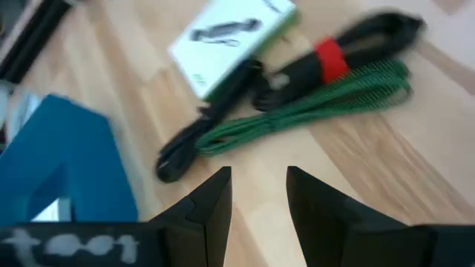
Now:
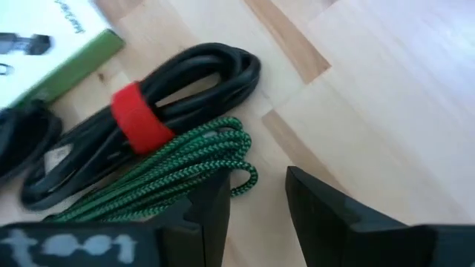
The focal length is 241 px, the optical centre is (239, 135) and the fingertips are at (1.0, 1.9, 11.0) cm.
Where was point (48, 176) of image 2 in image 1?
[276, 91]
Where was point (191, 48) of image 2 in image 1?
[376, 13]
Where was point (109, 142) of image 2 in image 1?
[314, 73]
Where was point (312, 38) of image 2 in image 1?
out of view
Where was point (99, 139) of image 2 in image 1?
[309, 71]
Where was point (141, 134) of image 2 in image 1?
[333, 69]
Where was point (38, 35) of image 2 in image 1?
[249, 19]
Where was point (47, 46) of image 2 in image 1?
[256, 25]
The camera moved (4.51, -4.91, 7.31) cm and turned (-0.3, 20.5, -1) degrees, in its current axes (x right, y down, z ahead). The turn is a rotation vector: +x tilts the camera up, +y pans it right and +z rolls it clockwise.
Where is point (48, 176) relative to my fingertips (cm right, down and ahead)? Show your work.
Match in image 1: (276, 91)
Lens distortion: small
Corrected for the turn = (276, 91) rotated by (0.3, -20.5, 1) degrees = (190, 89)
Shift in x = 190 − 48 = 142 px
Pixels from centre = 190 − 239 = -49 px
Depth = (focal length × move right − pixels from centre × move ahead) / shift = (241 × 4.51 − (-49) × 7.31) / 142 = (1086.91 − (-358.19)) / 142 = 1445.1 / 142 = 10.2 cm
Right of the camera = (x − centre x) × depth / focal length = (48 − 239) × 10.2 / 241 = -8.1 cm
Down from the camera = (y − centre y) × depth / focal length = (176 − 135) × 10.2 / 241 = 1.7 cm
Offset = (right, down, depth) − fingertips = (-8.1, 1.7, 10.2) − (1.0, 1.9, 11.0) = (-9.1, -0.2, -0.8) cm
Is that point where the fingertips would close? no
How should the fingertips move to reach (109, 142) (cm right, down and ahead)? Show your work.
Match in image 1: (314, 73)
Lens distortion: small
Corrected for the turn = (314, 73) rotated by (0.3, -20.5, 1) degrees = (227, 75)
Shift in x = 227 − 109 = 118 px
Pixels from centre = 227 − 239 = -12 px
Depth = (focal length × move right − pixels from centre × move ahead) / shift = (241 × 4.51 − (-12) × 7.31) / 118 = (1086.91 − (-87.72)) / 118 = 1174.63 / 118 = 10.0 cm
Right of the camera = (x − centre x) × depth / focal length = (109 − 239) × 10.0 / 241 = -5.4 cm
Down from the camera = (y − centre y) × depth / focal length = (142 − 135) × 10.0 / 241 = 0.3 cm
Offset = (right, down, depth) − fingertips = (-5.4, 0.3, 10.0) − (1.0, 1.9, 11.0) = (-6.4, -1.6, -1.0) cm
Is that point where the fingertips would close? no
